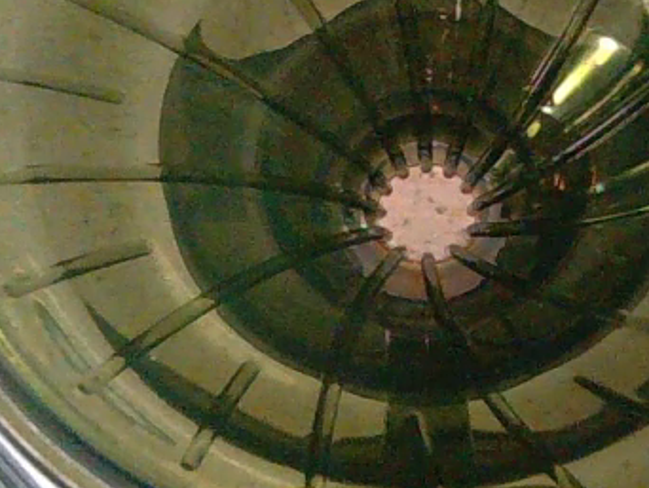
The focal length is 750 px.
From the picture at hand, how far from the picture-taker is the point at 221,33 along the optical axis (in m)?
0.12

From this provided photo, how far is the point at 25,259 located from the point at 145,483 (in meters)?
0.03

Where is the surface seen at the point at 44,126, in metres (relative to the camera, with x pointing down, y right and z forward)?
(-0.015, -0.034, 0.097)

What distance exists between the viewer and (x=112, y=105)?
10.9 cm

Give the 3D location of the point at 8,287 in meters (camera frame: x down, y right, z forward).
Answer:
(0.004, -0.032, 0.079)

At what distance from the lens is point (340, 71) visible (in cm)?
14.5

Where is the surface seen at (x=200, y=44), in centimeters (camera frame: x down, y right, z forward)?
(-3.1, -1.9, 12.1)

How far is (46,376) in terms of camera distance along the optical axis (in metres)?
0.07

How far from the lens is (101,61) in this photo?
106 millimetres

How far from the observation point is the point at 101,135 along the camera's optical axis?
10.7 centimetres

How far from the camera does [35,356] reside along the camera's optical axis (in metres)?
0.07

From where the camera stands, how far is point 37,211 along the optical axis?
0.09 meters

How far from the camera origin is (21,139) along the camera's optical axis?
93mm
